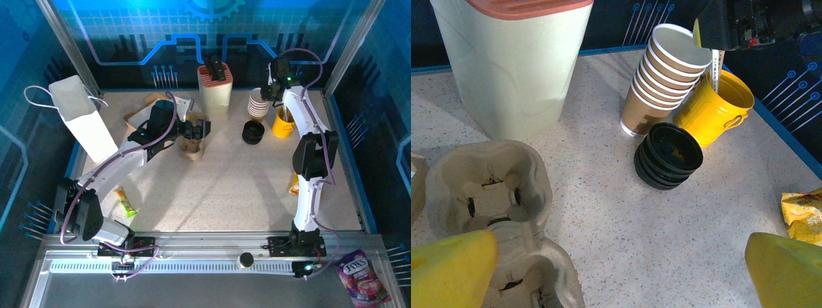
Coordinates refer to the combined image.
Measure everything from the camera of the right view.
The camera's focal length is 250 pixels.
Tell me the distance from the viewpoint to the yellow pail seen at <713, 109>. 41.3 cm
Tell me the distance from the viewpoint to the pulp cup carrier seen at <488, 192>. 27.1 cm
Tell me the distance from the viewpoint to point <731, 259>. 37.4 cm
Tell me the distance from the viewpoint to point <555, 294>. 21.2 cm
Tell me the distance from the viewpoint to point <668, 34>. 34.7 cm
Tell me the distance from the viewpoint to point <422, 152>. 31.8 cm
